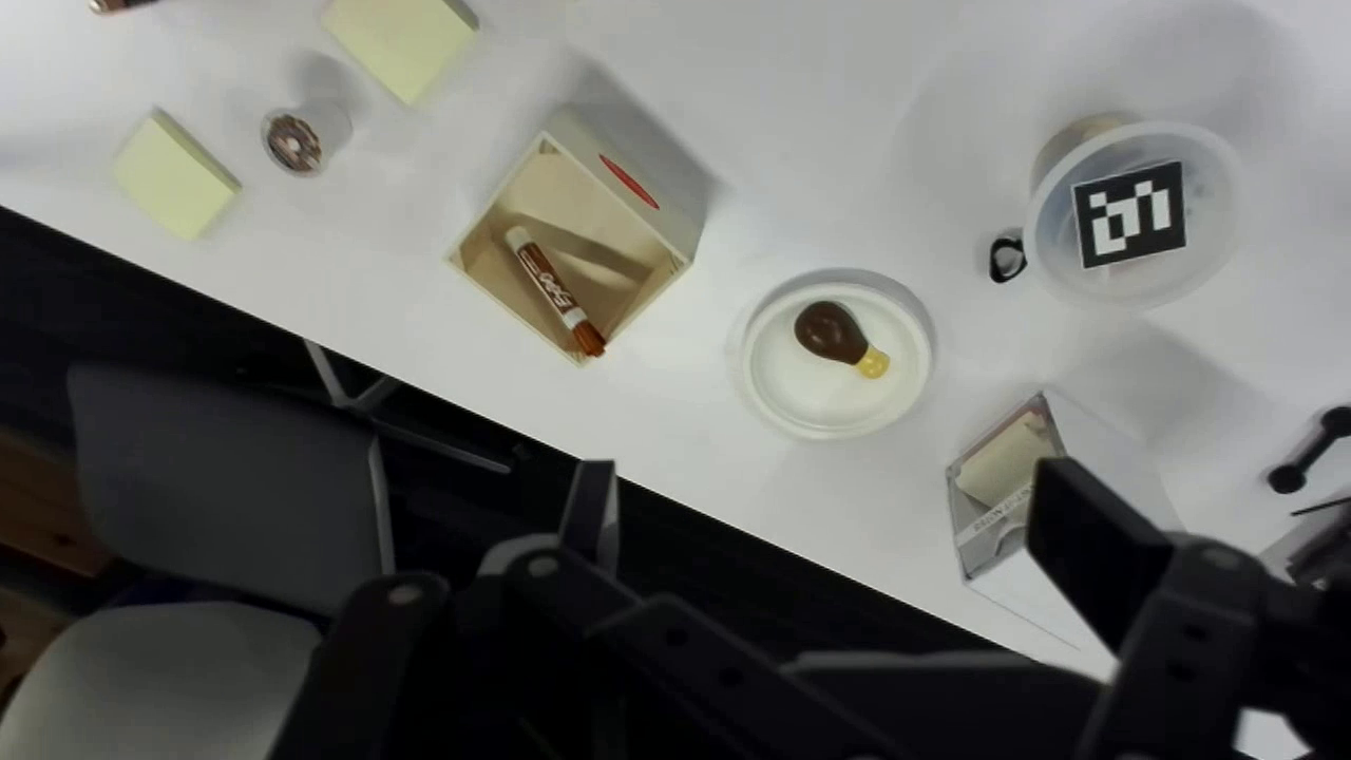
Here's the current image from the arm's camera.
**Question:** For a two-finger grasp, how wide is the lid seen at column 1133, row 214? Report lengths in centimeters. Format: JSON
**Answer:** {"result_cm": 11.9}

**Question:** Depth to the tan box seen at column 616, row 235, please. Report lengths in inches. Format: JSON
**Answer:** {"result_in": 23.6}

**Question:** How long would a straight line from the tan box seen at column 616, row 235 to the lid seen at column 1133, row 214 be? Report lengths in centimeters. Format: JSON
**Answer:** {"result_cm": 34.7}

